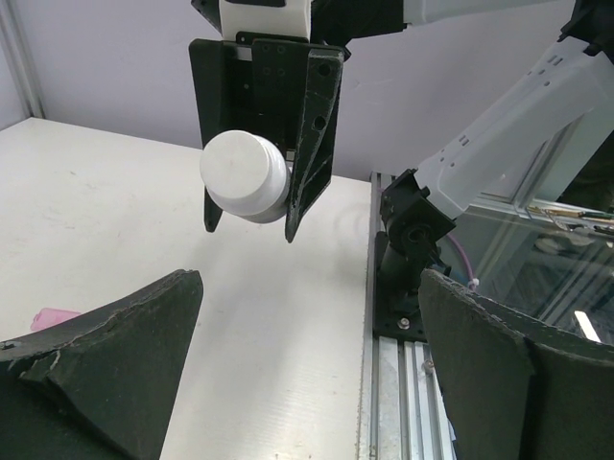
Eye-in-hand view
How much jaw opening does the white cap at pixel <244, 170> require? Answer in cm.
5.2 centimeters.
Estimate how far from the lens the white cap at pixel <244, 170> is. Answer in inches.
8.0 inches.
